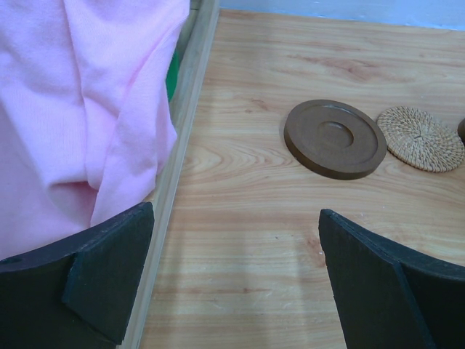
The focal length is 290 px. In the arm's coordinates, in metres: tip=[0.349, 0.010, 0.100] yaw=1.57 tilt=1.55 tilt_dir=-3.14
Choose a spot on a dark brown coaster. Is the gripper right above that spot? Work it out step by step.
Dark brown coaster: at (330, 136)
Spot straight below the gripper: (227, 273)
Gap right in the image: about 0.104 m
Gap up in the image: about 0.150 m
Image right, in the arm's axes = (cos(yaw), sin(yaw)) = (cos(1.57), sin(1.57)) = (0.001, 1.000)
Image up, in the arm's axes = (-sin(yaw), cos(yaw)) = (-1.000, 0.001)
Move = gap right * image right + gap up * image up = 0.104 * (0.001, 1.000) + 0.150 * (-1.000, 0.001) = (-0.150, 0.104) m
New position = tip + move = (0.349, 0.010) + (-0.150, 0.104) = (0.199, 0.114) m
Length of the move = sqrt((-0.150)^2 + 0.104^2) = 0.183 m
Lined up (within 0.02 m)? 0.183 >= 0.02, so no
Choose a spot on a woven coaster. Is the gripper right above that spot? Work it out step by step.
Woven coaster: at (420, 139)
Spot straight below the gripper: (227, 273)
Gap right in the image: about 0.210 m
Gap up in the image: about 0.159 m
Image right, in the arm's axes = (cos(yaw), sin(yaw)) = (cos(1.57), sin(1.57)) = (0.001, 1.000)
Image up, in the arm's axes = (-sin(yaw), cos(yaw)) = (-1.000, 0.001)
Move = gap right * image right + gap up * image up = 0.210 * (0.001, 1.000) + 0.159 * (-1.000, 0.001) = (-0.159, 0.210) m
New position = tip + move = (0.349, 0.010) + (-0.159, 0.210) = (0.190, 0.220) m
Length of the move = sqrt((-0.159)^2 + 0.210^2) = 0.263 m
Lined up (within 0.02 m)? 0.263 >= 0.02, so no
